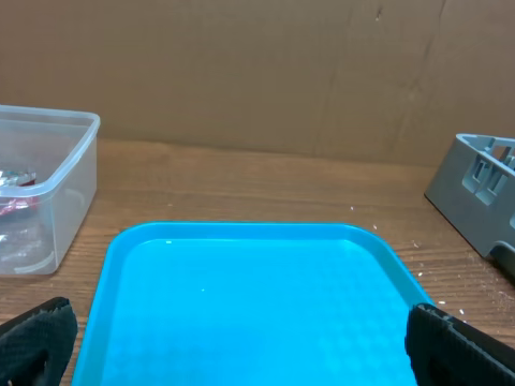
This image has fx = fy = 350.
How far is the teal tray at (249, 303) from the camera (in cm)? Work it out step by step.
Real size ~ 29.2 cm
Edge pixels: (93, 303), (415, 303)
Apparent size = 415 - 93 = 322 px
Distance from the camera = focal length * real size / apparent size = 350 * 29.2 / 322 = 31.7 cm
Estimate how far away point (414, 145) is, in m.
0.641
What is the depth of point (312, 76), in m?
0.564
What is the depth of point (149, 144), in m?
0.596
